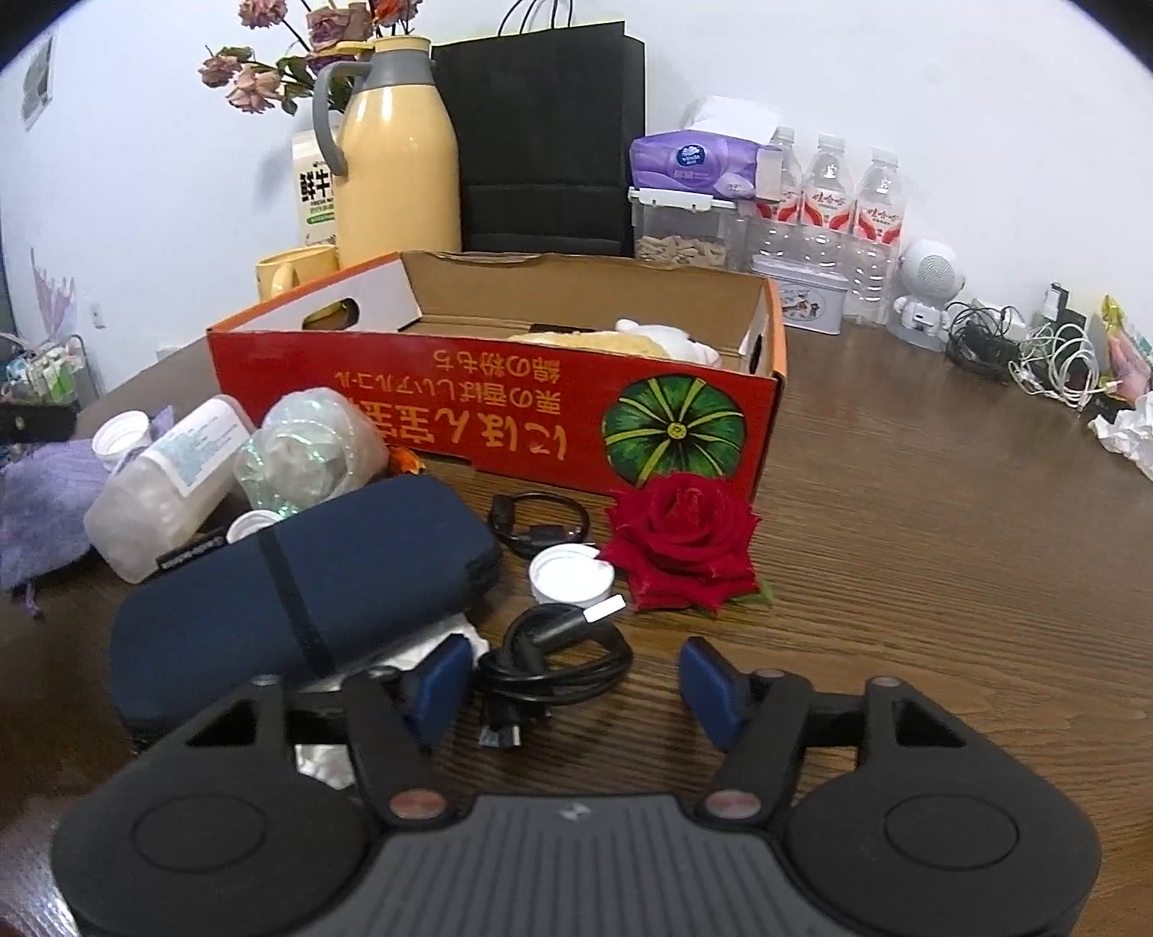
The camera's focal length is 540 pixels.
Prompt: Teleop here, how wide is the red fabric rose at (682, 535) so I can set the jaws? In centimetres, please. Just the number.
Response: 4.9

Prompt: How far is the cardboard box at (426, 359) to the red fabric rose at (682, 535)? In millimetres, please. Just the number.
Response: 136

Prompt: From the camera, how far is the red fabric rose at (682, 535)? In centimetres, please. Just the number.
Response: 18.1

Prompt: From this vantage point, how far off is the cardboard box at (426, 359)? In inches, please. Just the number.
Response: 8.8

